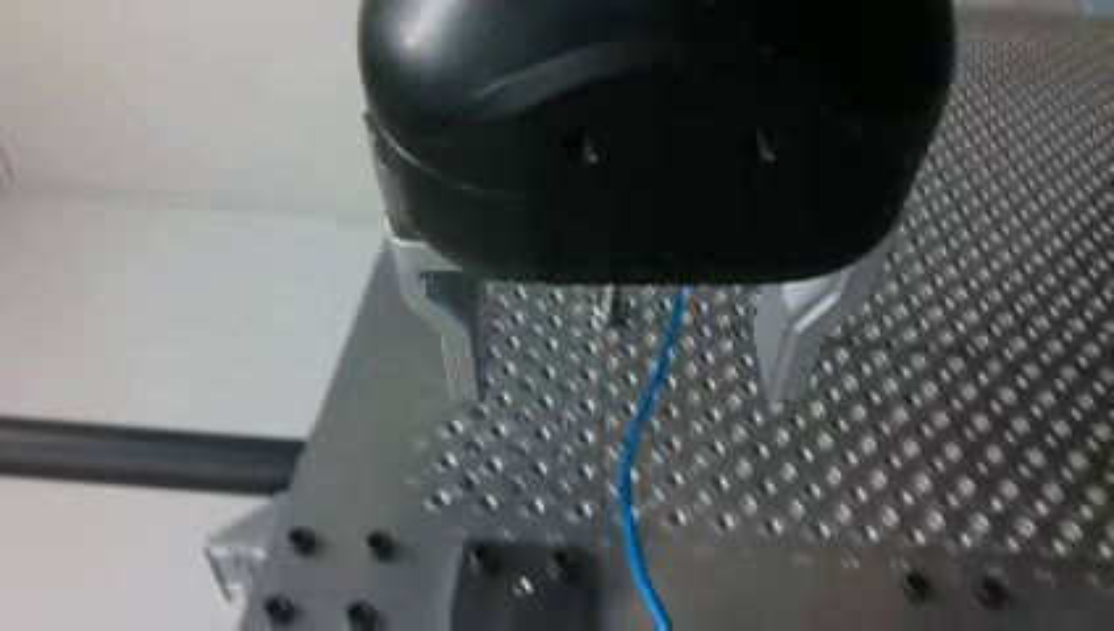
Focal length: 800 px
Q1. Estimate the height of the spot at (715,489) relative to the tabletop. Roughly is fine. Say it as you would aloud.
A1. zero millimetres

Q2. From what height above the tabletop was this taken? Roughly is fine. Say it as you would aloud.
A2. two hundred eighty-three millimetres

